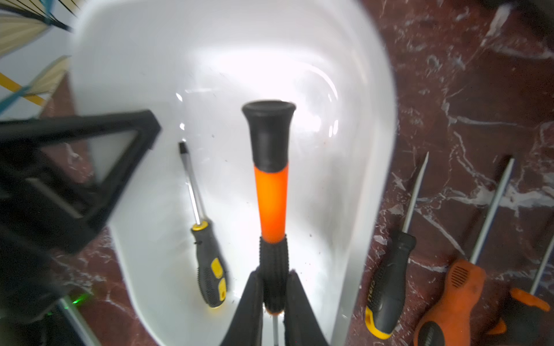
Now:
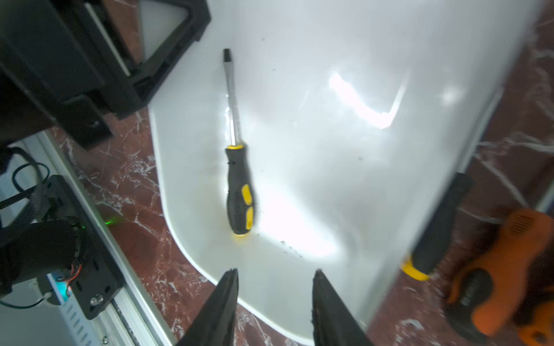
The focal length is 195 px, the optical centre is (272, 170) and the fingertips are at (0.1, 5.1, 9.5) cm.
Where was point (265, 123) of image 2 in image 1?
[226, 199]
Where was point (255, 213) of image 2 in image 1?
[228, 281]
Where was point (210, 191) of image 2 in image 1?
[182, 266]
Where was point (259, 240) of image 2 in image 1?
[234, 307]
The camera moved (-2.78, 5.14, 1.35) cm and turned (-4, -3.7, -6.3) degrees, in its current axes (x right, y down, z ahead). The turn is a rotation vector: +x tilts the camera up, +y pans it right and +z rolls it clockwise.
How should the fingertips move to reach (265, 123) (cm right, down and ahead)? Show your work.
In image 1: (226, 199)
Lens distortion: small, but non-square pixels can throw off triangulation
Estimated depth ≈ 17.0 cm
Right of the camera ≈ -0.6 cm
Down from the camera ≈ -3.8 cm
Offset = (right, down, depth) − fingertips = (-0.6, -3.8, 17.0) − (0.1, 5.1, 9.5) = (-0.7, -8.9, 7.5) cm
Between the fingers? no
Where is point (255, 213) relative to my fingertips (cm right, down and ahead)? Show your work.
In image 1: (228, 281)
Lens distortion: small, but non-square pixels can throw off triangulation
Estimated depth ≈ 19.5 cm
Right of the camera ≈ -1.7 cm
Down from the camera ≈ 4.0 cm
Offset = (right, down, depth) − fingertips = (-1.7, 4.0, 19.5) − (0.1, 5.1, 9.5) = (-1.8, -1.1, 10.0) cm
Between the fingers? no
